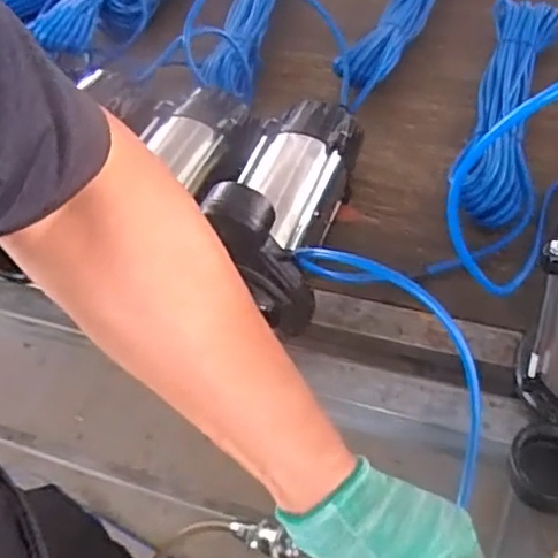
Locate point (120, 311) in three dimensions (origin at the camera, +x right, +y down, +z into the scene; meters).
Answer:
(-0.085, 0.015, 0.389)

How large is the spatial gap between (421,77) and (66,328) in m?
0.498

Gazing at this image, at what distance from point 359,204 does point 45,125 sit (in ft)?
1.490

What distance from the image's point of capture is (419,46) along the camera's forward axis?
85.2 centimetres

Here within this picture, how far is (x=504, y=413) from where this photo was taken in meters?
0.556

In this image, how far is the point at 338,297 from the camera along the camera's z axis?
25.62 inches

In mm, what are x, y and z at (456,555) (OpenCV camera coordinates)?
(104, 157, 414)

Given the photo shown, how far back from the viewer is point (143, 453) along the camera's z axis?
4.916 feet

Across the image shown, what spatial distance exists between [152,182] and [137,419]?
121.5 cm

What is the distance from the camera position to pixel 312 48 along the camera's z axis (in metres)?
0.862

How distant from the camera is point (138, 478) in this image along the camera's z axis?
1.287m

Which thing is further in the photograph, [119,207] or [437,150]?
[437,150]

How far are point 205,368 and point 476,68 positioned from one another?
1.904 ft

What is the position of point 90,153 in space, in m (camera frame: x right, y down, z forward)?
(-0.096, -0.066, 0.357)

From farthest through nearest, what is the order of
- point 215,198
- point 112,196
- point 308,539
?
1. point 215,198
2. point 308,539
3. point 112,196

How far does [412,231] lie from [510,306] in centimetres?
11.9

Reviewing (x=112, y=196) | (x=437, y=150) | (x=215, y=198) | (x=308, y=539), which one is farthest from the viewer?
(x=437, y=150)

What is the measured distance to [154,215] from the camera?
1.249 ft

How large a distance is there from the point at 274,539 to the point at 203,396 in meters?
0.163

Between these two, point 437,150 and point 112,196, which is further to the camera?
point 437,150

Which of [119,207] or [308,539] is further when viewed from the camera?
[308,539]

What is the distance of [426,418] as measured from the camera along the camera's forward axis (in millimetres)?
569

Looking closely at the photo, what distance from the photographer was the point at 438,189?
68.7 centimetres
